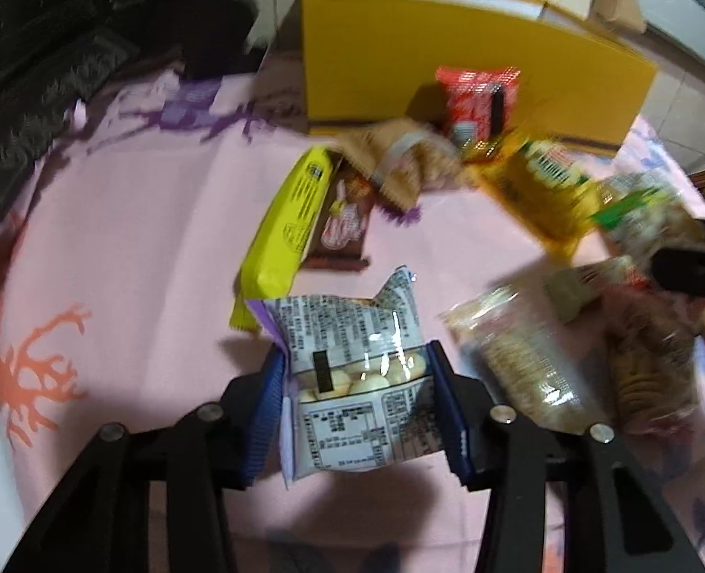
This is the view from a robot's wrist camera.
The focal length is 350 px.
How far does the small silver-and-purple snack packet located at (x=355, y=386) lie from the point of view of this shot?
105 millimetres.
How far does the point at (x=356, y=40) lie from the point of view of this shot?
189 millimetres.
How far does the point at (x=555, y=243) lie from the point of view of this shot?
205 millimetres.
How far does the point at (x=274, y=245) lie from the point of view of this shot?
172 millimetres.
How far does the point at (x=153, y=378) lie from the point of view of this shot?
150 millimetres.
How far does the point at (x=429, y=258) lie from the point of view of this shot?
197 millimetres.
